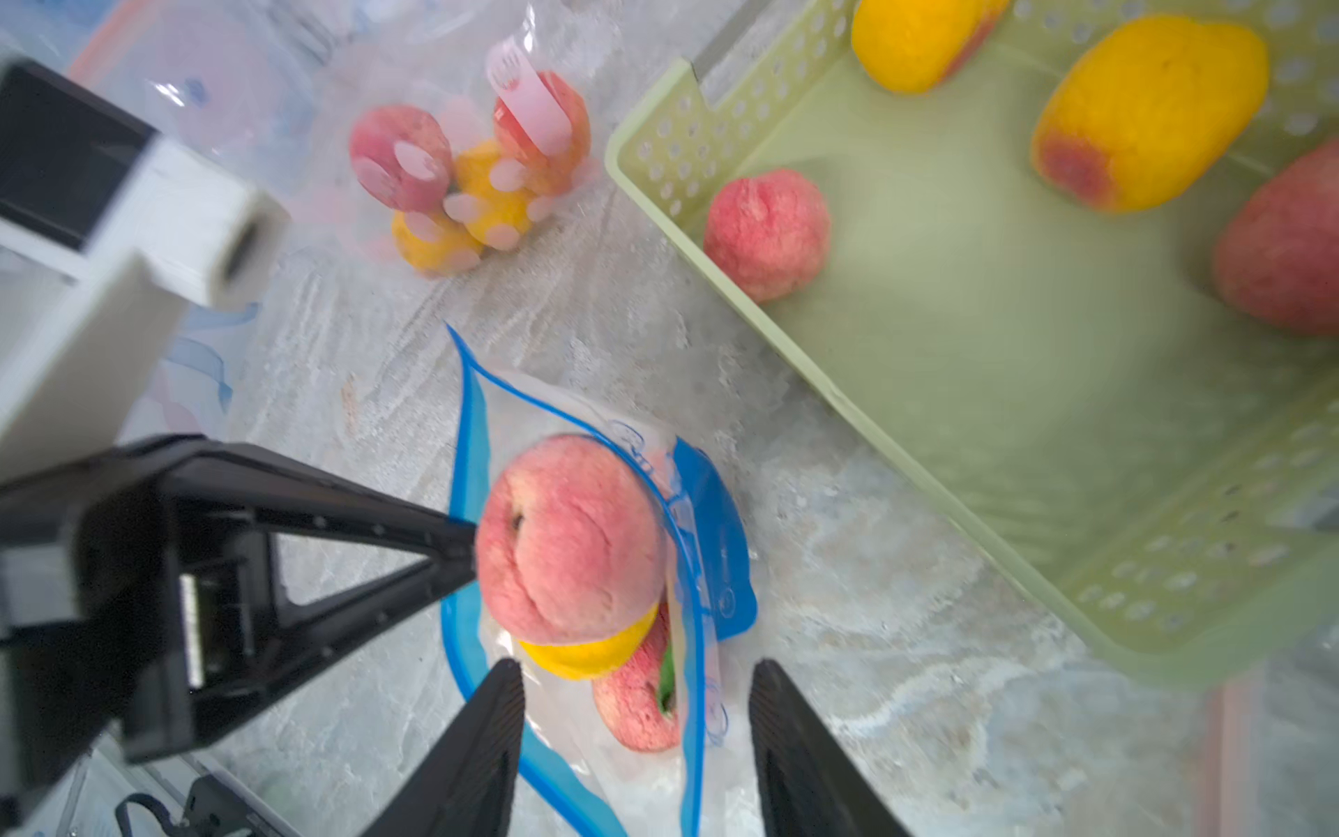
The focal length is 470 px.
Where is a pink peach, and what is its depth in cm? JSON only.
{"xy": [769, 224], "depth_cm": 24.4}
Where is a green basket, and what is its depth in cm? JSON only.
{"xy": [1015, 335], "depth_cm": 24.1}
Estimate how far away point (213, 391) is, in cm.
55.1
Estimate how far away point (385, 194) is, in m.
0.304
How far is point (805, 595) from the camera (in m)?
0.252
